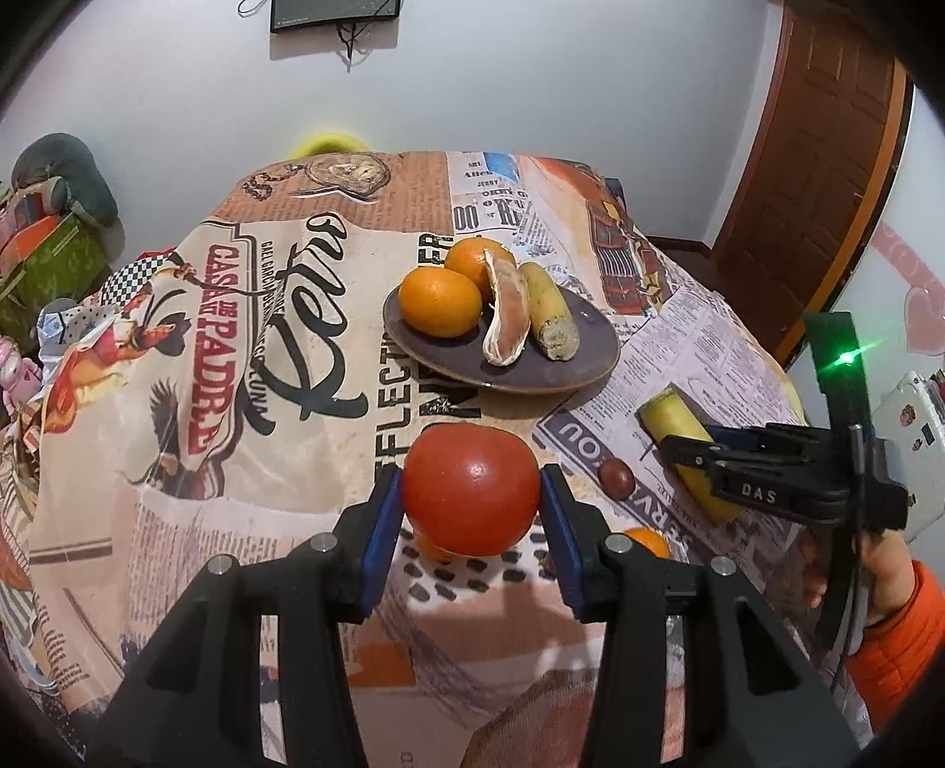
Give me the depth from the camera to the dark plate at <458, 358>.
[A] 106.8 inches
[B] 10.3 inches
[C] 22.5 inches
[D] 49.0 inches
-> B
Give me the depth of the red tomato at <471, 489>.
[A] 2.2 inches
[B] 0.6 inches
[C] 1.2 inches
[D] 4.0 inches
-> D
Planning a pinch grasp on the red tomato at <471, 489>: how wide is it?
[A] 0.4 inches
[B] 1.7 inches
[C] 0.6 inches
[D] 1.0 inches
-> B
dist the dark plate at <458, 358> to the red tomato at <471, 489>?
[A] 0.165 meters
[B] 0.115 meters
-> A
